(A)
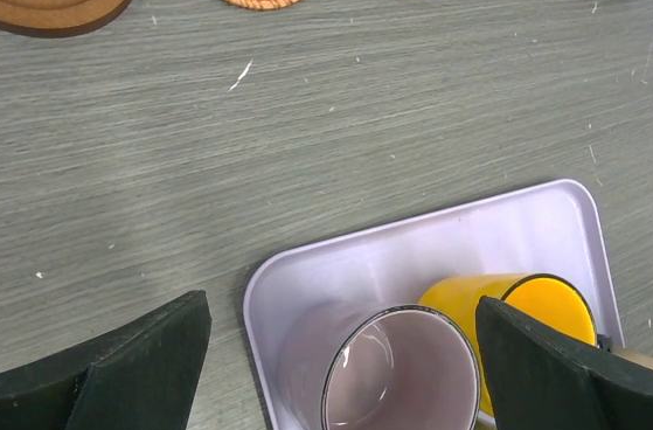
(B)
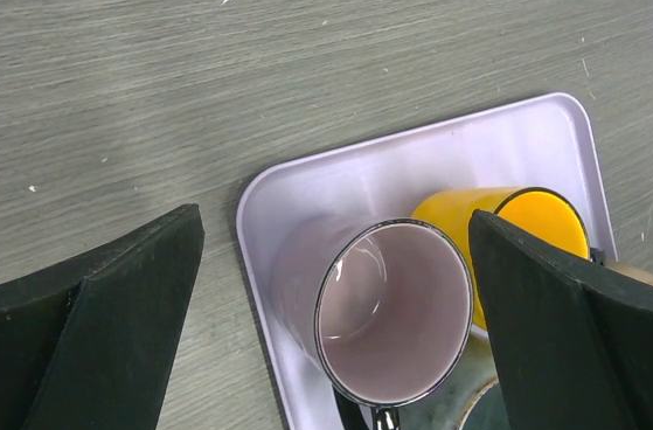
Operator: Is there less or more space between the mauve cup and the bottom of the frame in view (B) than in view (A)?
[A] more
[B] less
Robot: A
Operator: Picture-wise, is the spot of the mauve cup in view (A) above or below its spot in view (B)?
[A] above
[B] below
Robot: B
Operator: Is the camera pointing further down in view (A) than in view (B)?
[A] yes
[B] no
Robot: B
